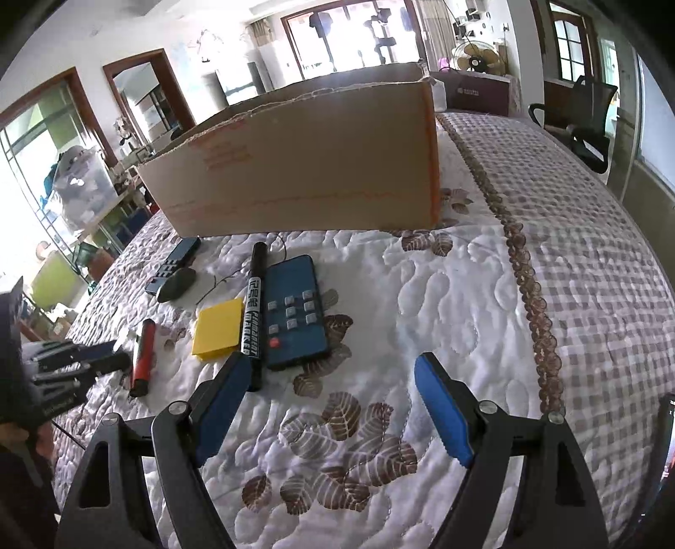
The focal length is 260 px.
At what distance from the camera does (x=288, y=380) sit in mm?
149

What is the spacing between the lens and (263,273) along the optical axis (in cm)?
20.2

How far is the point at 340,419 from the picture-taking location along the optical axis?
4.98 inches

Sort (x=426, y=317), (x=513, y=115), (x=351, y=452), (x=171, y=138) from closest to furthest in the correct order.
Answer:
1. (x=351, y=452)
2. (x=426, y=317)
3. (x=513, y=115)
4. (x=171, y=138)

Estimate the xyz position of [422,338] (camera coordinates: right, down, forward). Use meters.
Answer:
(0.054, 0.031, 0.145)

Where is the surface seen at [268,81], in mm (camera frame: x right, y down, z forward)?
(-1081, -3581, 3405)

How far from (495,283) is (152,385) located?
273mm

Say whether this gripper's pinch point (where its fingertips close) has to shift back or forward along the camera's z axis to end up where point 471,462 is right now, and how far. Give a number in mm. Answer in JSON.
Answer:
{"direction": "back", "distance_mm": 77}

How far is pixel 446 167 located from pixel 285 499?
0.35 metres

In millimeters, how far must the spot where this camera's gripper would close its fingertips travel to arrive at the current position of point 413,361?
47

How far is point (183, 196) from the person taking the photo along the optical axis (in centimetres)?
24.7

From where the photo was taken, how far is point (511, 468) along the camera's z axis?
0.08 meters

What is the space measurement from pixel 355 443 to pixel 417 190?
6.69 inches

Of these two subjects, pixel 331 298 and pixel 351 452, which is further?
pixel 331 298

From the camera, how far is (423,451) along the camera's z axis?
0.10 m

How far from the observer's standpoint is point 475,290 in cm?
15.5

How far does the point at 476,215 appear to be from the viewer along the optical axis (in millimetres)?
198

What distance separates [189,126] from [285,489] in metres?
3.57

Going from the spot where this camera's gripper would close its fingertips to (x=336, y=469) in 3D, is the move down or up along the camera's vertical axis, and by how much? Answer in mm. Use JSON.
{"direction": "down", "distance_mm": 56}

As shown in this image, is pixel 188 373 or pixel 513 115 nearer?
pixel 188 373

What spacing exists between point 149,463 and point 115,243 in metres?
2.23

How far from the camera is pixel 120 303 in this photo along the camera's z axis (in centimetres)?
26.7

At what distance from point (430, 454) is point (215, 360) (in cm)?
15.2

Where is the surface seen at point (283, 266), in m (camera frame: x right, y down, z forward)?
(-0.037, -0.016, 0.202)

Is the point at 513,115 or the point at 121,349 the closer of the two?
the point at 121,349

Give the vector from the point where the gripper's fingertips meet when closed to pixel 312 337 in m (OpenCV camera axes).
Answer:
(-0.012, -0.006, 0.026)

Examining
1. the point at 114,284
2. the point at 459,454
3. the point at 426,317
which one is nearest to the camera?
the point at 459,454
